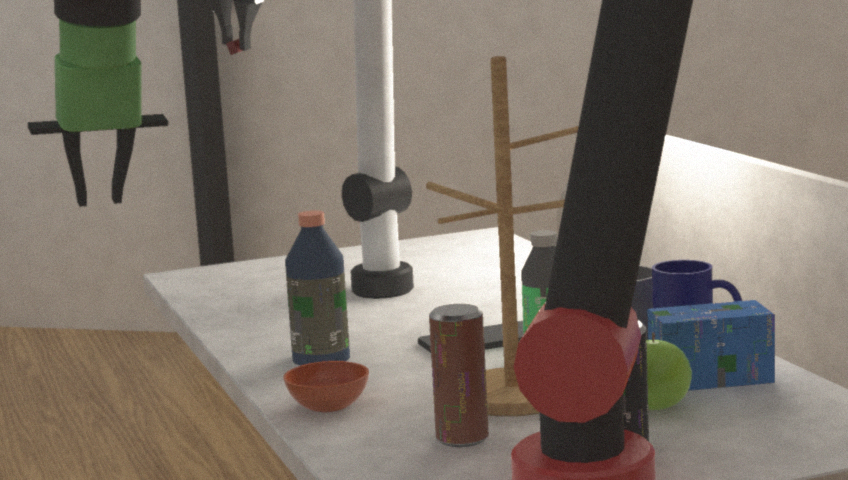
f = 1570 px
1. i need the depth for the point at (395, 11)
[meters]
about 4.58 metres
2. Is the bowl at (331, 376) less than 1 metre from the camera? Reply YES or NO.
NO
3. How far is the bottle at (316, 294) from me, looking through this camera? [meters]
about 1.81 metres
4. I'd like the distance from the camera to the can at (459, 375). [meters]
about 1.52 metres
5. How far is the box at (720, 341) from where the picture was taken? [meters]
about 1.66 metres
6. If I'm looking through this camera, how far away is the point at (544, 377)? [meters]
about 1.36 metres
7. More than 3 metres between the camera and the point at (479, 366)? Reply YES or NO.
NO
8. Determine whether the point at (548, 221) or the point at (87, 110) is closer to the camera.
the point at (87, 110)
